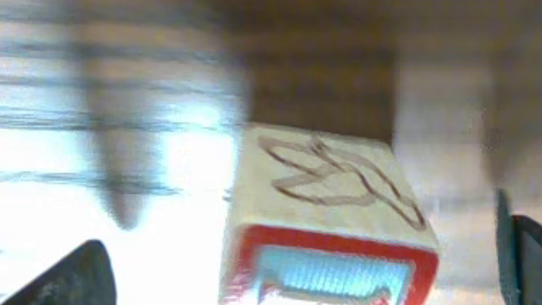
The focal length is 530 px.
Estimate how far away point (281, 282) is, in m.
0.074
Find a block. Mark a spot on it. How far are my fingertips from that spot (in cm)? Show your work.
Where the fingertips would meet: at (289, 274), depth ≈ 9.5 cm
Block: at (330, 251), depth ≈ 7.3 cm
Ahead = object depth - fingertip depth = 7.3 - 9.5 = -2.2 cm
Right of the fingertips ≈ 0.6 cm
Down from the fingertips ≈ -1.1 cm
Total distance = √(ahead² + right² + down²) = √((-2.2)² + 0.6² + (-1.1)²) = 2.5 cm
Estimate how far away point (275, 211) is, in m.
0.074
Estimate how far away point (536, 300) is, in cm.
8.3
